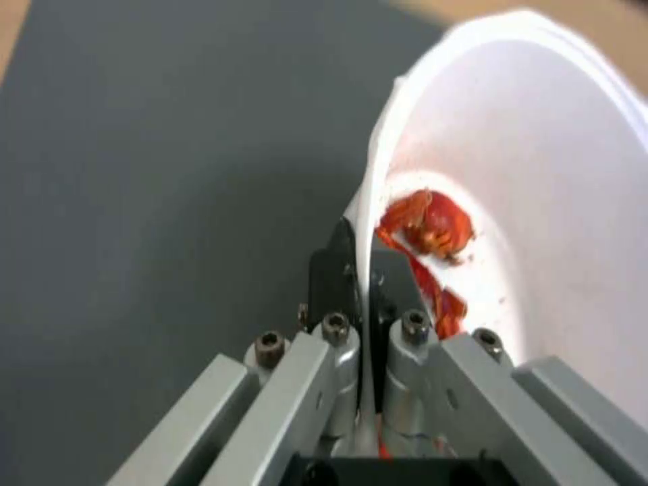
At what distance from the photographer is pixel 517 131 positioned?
0.631 ft

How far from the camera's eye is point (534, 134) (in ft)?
0.627

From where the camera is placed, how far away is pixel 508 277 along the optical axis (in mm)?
219

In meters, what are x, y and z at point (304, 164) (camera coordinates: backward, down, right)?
(-0.258, -0.048, -0.015)

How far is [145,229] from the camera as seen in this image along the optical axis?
8.19 inches

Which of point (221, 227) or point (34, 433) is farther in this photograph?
point (221, 227)

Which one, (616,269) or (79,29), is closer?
(616,269)

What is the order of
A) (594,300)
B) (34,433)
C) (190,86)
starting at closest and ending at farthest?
(34,433), (594,300), (190,86)

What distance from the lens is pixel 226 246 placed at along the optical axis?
0.720 ft

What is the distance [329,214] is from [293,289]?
54 mm

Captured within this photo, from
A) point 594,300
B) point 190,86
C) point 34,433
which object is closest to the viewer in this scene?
point 34,433

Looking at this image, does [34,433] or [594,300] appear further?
[594,300]

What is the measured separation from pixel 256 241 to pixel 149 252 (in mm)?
66

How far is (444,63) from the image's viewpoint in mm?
146

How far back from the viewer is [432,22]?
15.51 inches

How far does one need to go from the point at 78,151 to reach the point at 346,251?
0.625ft

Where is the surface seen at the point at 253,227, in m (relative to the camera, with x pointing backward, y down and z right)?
(-0.229, -0.010, -0.049)

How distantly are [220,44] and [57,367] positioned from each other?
208 millimetres

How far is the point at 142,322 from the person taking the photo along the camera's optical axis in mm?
190

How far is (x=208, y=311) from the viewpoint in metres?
0.204

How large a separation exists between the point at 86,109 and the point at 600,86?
30.8 cm

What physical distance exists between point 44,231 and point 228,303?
10.8 cm

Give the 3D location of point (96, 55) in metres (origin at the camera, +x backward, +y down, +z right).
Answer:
(-0.234, -0.103, -0.164)
